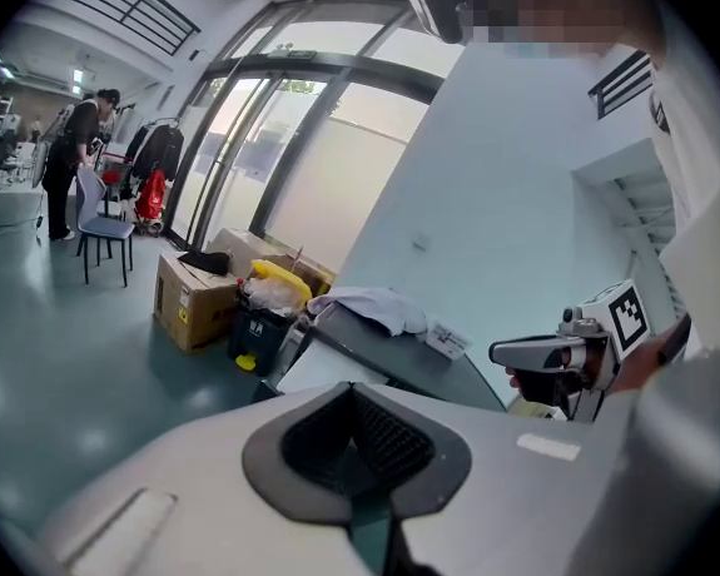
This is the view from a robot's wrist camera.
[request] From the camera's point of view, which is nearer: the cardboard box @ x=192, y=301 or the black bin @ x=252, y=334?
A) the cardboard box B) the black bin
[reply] A) the cardboard box
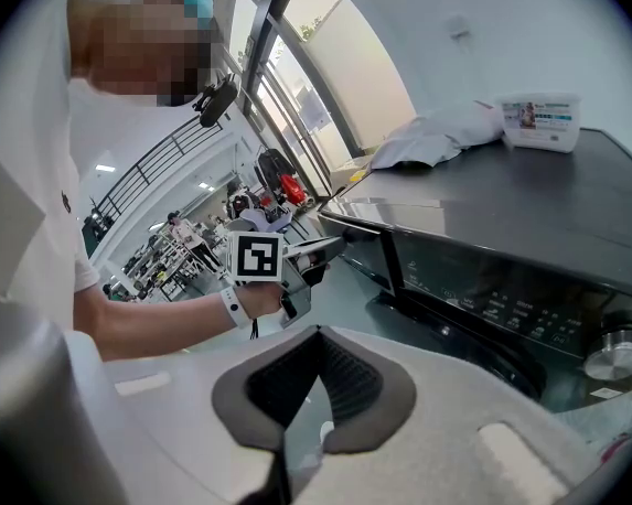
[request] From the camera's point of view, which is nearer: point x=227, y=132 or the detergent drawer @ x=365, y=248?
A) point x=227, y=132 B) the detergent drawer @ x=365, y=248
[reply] B) the detergent drawer @ x=365, y=248
